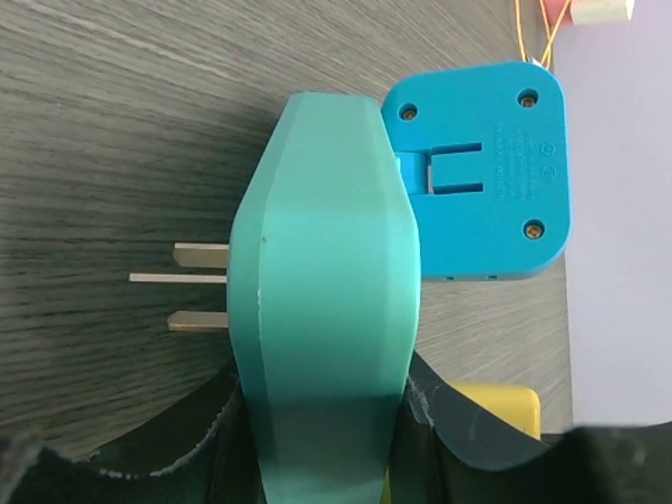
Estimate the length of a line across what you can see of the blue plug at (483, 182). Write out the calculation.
Real span ≈ 6.5 cm
Endpoints: (468, 68), (496, 279)
Span in pixels = √((496 - 468)² + (279 - 68)²) = 213 px
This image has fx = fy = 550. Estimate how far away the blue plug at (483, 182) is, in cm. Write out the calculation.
Depth = focal length · real span / span in pixels = 550 · 6.5 / 213 = 16.8 cm
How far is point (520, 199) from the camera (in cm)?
15.8
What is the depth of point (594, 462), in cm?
3.7
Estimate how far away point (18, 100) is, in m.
0.122
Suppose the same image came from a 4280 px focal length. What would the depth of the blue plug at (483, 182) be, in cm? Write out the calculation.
Depth = focal length · real span / span in pixels = 4280 · 6.5 / 213 = 130.6 cm
